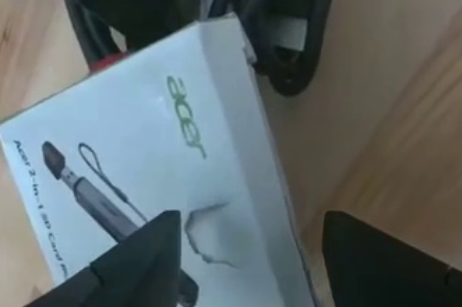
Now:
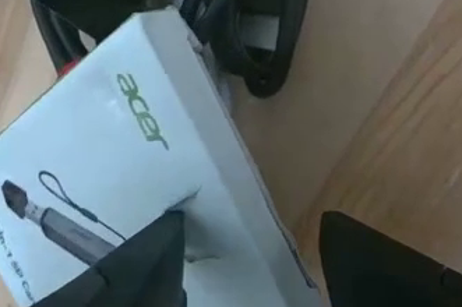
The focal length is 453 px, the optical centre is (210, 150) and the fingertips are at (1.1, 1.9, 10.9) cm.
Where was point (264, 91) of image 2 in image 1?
[289, 90]
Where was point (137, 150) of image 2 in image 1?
[177, 150]
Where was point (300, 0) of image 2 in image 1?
[326, 2]
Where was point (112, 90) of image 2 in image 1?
[161, 88]
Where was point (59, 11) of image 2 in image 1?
[93, 10]
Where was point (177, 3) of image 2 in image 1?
[207, 3]
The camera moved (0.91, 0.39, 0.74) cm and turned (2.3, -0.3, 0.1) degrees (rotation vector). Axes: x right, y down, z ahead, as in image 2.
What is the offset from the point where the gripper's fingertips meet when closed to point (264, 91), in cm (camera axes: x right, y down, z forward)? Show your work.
Match in image 1: (289, 90)
Lens distortion: small
With the camera's turn undone = (289, 90) rotated by (-2.3, 0.3, -0.1) degrees = (291, 108)
Shift in x = 291 - 264 = 27 px
Pixels from centre = 291 - 210 = 81 px
Depth = (focal length * move right - pixels from centre * move ahead) / shift = (453 * 0.91 - 81 * 0.74) / 27 = (412.23 - 59.94) / 27 = 352.29 / 27 = 13.0 cm
Right of the camera = (x - centre x) * depth / focal length = (264 - 210) * 13.0 / 453 = 1.5 cm
Down from the camera = (y - centre y) * depth / focal length = (91 - 150) * 13.0 / 453 = -1.7 cm
Offset = (right, down, depth) - fingertips = (1.5, -1.7, 13.0) - (1.1, 1.9, 10.9) = (0.4, -3.6, 2.1) cm
Between the fingers? no
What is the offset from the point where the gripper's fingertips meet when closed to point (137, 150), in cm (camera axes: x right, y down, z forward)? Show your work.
Match in image 1: (177, 150)
Lens distortion: small
With the camera's turn undone = (177, 150) rotated by (-2.3, 0.3, -0.1) degrees = (179, 168)
Shift in x = 179 - 137 = 42 px
Pixels from centre = 179 - 210 = -31 px
Depth = (focal length * move right - pixels from centre * move ahead) / shift = (453 * 0.91 - (-31) * 0.74) / 42 = (412.23 - (-22.94)) / 42 = 435.17 / 42 = 10.4 cm
Right of the camera = (x - centre x) * depth / focal length = (137 - 210) * 10.4 / 453 = -1.7 cm
Down from the camera = (y - centre y) * depth / focal length = (150 - 150) * 10.4 / 453 = 0.0 cm
Offset = (right, down, depth) - fingertips = (-1.7, 0.0, 10.4) - (1.1, 1.9, 10.9) = (-2.8, -1.9, -0.5) cm
Between the fingers? no
